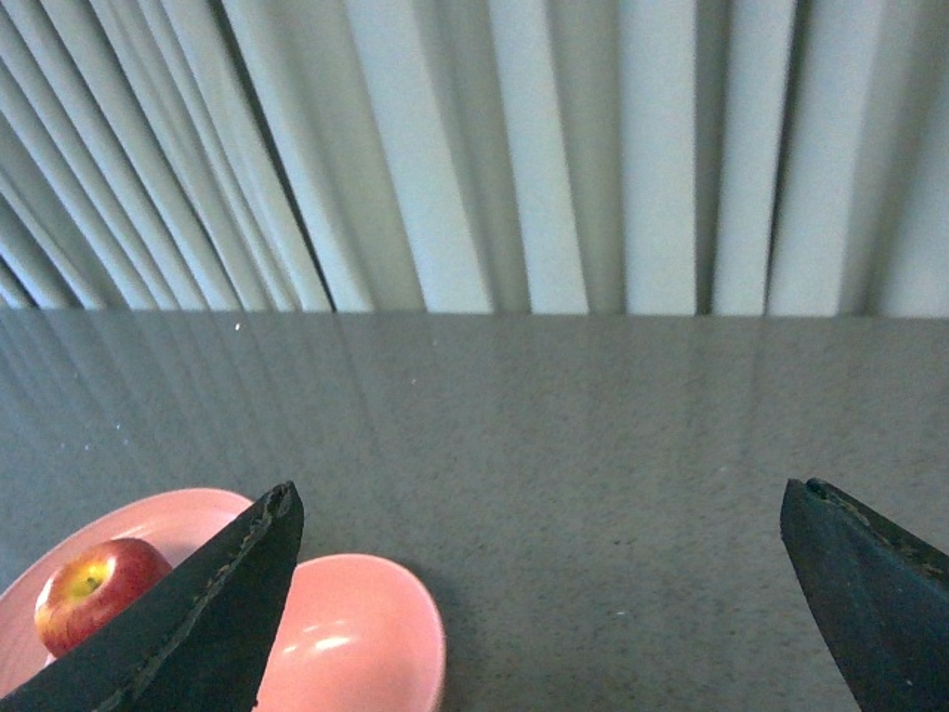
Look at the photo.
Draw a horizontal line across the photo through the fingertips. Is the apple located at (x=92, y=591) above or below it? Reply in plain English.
The apple located at (x=92, y=591) appears below the fingertips in the photo.
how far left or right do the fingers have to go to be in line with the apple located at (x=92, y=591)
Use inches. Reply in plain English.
About 9.3 inches left, I think.
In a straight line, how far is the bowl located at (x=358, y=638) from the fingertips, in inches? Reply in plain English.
Distance is 11.6 inches.
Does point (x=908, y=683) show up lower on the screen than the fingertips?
Yes.
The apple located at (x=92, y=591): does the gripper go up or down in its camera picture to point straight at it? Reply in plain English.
Down from the camera's view.
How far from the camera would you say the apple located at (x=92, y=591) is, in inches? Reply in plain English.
Around 13.7 inches.
